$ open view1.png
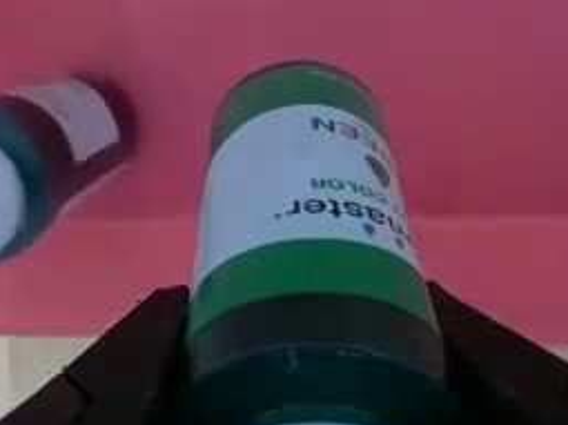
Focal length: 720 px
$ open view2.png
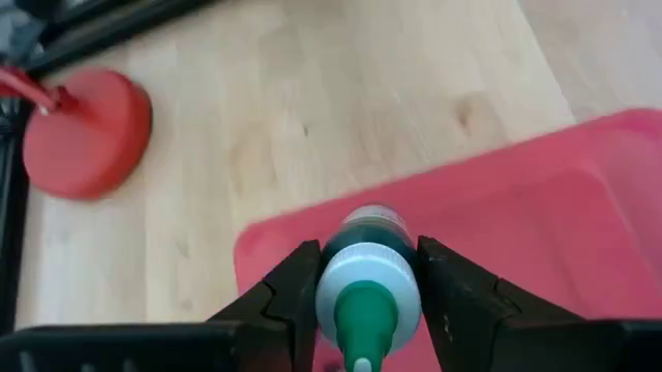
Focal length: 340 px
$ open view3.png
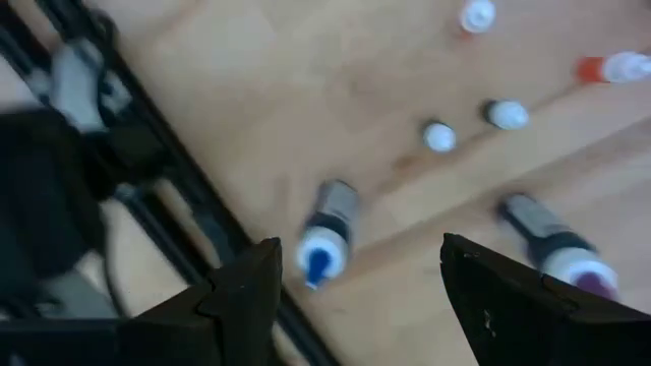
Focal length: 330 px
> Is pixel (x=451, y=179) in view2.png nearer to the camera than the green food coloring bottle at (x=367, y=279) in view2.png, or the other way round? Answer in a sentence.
Of the green food coloring bottle at (x=367, y=279) in view2.png and pixel (x=451, y=179) in view2.png, the lower depth value goes to the green food coloring bottle at (x=367, y=279) in view2.png.
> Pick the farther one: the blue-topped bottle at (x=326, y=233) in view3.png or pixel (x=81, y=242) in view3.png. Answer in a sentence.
Comparing the blue-topped bottle at (x=326, y=233) in view3.png with pixel (x=81, y=242) in view3.png, the object at greater depth is the blue-topped bottle at (x=326, y=233) in view3.png.
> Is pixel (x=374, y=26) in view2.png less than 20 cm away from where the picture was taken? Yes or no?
No.
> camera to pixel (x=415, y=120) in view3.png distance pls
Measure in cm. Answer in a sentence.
The distance between the lens and pixel (x=415, y=120) in view3.png is 25.9 cm.
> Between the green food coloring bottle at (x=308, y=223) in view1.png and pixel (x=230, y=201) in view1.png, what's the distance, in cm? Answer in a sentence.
In the real scene, the green food coloring bottle at (x=308, y=223) in view1.png and pixel (x=230, y=201) in view1.png are separated by 1.5 cm, point to point.
